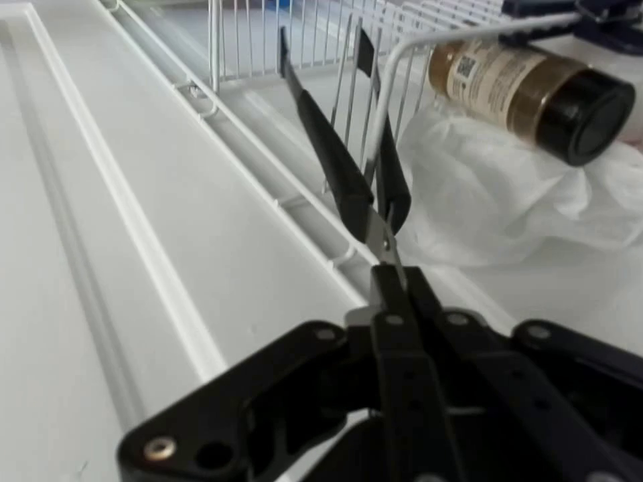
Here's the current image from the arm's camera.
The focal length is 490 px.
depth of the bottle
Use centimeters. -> 24.6 cm.
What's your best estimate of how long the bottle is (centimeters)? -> 10.8 cm.
